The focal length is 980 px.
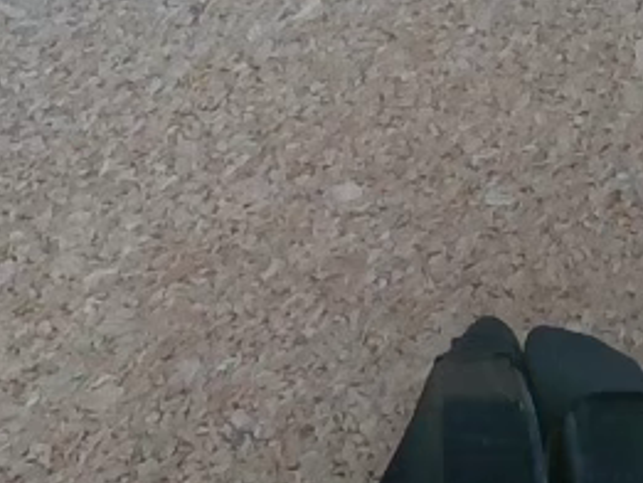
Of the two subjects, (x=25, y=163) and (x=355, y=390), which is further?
(x=25, y=163)

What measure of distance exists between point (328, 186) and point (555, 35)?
40 mm

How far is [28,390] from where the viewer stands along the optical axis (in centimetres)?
11.3

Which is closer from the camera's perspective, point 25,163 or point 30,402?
point 30,402

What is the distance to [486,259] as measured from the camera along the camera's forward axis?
113 millimetres

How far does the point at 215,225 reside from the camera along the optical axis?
0.12 m

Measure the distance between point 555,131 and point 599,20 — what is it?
0.86 inches

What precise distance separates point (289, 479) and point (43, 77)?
7.4cm

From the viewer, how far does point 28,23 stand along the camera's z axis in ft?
0.50

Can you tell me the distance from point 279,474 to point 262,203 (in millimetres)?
37

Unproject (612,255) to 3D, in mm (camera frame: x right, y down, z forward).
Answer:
(34, 2, 110)

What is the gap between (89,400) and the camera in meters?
0.11

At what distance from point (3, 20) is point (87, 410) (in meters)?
0.07

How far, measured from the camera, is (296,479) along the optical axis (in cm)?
10.1

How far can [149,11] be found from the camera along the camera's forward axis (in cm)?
15.0

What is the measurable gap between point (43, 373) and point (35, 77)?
5.0cm

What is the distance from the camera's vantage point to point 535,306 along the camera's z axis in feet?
0.35

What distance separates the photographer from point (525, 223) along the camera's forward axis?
0.378ft

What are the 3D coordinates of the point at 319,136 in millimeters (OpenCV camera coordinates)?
(0, -14, 129)

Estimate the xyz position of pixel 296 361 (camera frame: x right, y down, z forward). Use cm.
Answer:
(-0.3, 1.3, 10.9)
